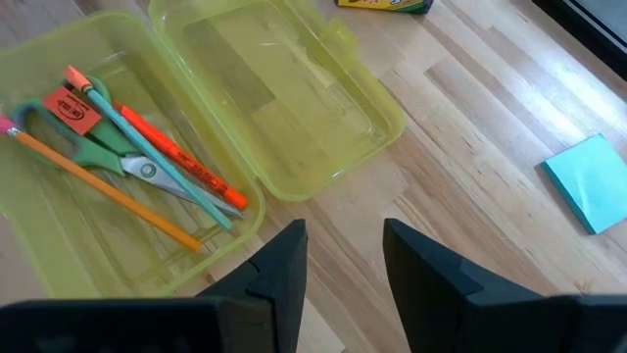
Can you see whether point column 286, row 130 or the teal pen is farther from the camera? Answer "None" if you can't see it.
Point column 286, row 130
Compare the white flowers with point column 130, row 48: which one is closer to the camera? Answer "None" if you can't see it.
None
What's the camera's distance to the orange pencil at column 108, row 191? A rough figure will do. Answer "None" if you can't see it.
~236 mm
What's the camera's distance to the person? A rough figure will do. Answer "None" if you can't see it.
None
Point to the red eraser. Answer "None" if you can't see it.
column 71, row 108
